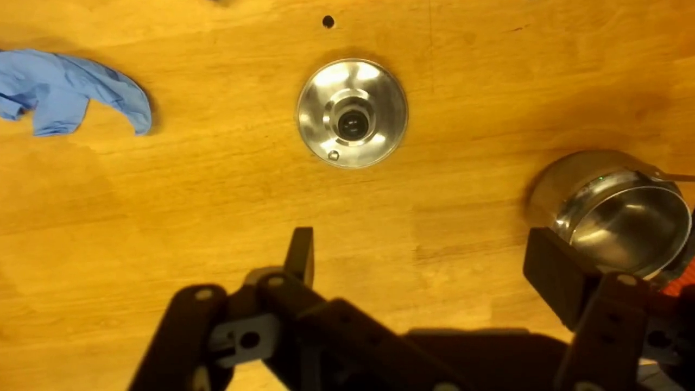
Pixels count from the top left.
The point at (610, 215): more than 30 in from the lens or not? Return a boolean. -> False
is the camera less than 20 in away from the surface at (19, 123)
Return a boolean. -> True
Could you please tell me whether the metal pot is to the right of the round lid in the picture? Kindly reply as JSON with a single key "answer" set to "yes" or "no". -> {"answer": "yes"}
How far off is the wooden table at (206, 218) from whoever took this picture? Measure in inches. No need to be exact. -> 16 in
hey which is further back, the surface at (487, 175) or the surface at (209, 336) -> The surface at (487, 175)
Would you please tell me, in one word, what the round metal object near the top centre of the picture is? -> Lid
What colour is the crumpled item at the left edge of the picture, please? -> Light blue
